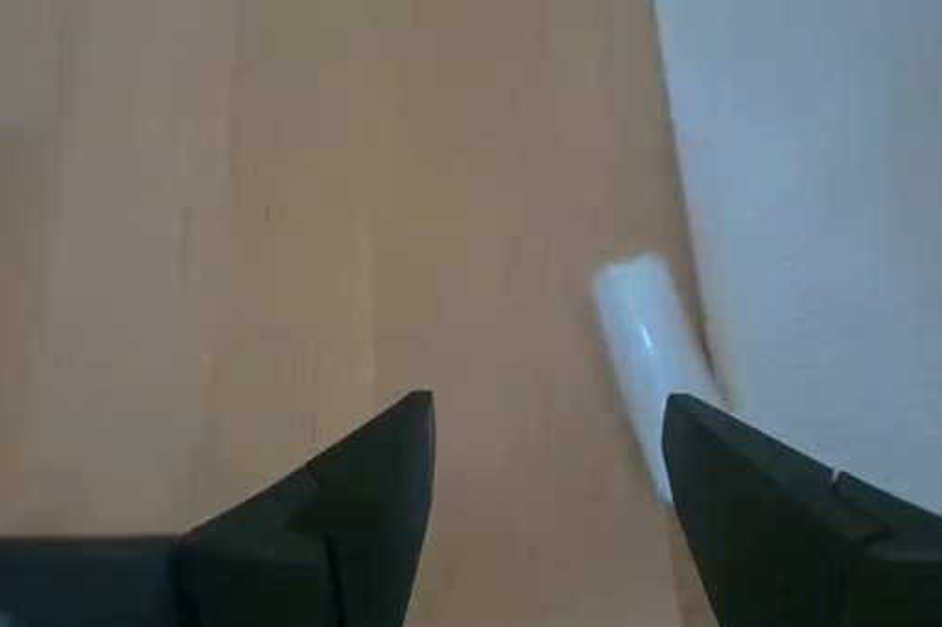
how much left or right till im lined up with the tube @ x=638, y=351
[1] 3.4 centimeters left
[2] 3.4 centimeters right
2

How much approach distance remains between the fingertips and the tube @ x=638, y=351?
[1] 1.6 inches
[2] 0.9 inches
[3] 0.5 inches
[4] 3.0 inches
4

